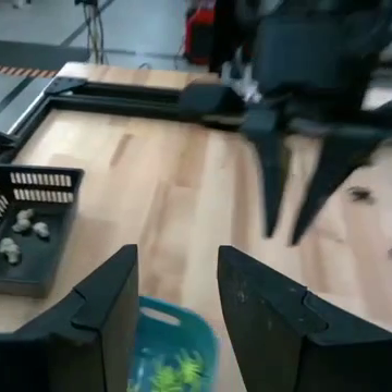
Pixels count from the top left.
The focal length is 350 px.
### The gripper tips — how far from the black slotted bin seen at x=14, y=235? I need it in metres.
0.338

